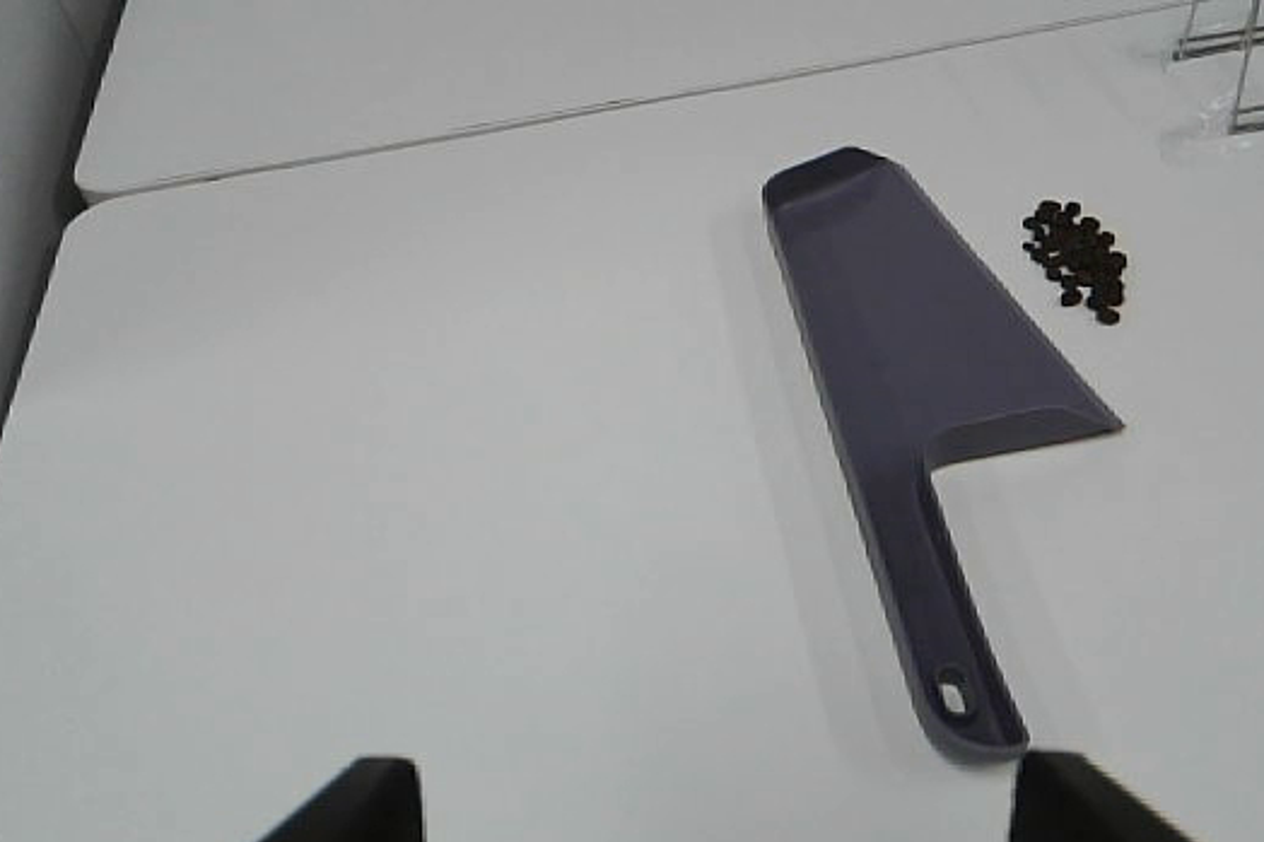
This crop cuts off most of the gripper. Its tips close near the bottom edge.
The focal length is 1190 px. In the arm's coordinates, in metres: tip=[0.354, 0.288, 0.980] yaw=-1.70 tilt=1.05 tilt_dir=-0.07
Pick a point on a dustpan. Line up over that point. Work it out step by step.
Dustpan: at (922, 401)
Where the gripper would land: below the image
Gap right in the image ≈ 0.072 m
Gap up in the image ≈ 0.315 m
Image right, in the arm's axes = (cos(yaw), sin(yaw)) = (cos(-1.70), sin(-1.70)) = (-0.129, -0.992)
Image up, in the arm's axes = (-sin(yaw), cos(yaw)) = (0.992, -0.129)
Move = gap right × image right + gap up × image up = 0.072 × (-0.129, -0.992) + 0.315 × (0.992, -0.129) = (0.303, -0.112) m
Target = tip + move = (0.354, 0.288) + (0.303, -0.112) = (0.657, 0.176) m
Distance to move = √(0.303² + (-0.112)²) = 0.323 m
Lined up before moving (within 0.02 m)? 0.323 ≥ 0.02, so no
